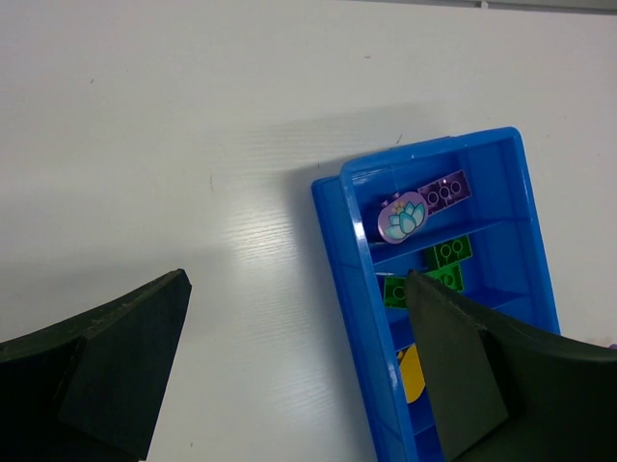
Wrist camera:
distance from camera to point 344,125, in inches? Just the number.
15.4
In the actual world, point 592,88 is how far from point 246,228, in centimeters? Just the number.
52.3
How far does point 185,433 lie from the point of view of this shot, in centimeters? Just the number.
33.3
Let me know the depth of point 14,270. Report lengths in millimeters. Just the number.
292
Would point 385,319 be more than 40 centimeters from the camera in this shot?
No
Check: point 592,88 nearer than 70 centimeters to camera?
Yes
